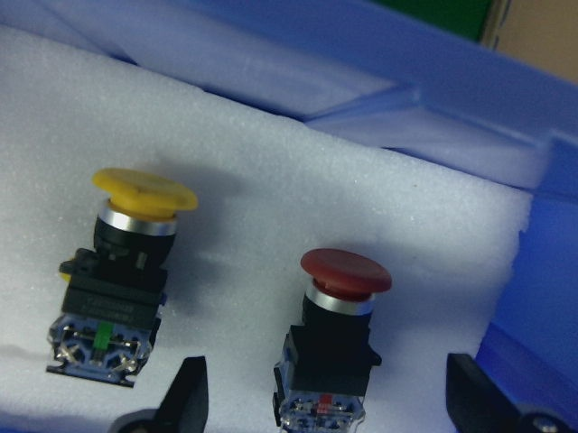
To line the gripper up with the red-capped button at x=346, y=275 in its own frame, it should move 0.009 m right and 0.033 m up.
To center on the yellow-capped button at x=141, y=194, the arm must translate left.
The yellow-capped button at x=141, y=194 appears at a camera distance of 0.148 m.
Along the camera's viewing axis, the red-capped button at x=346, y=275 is 0.167 m out.
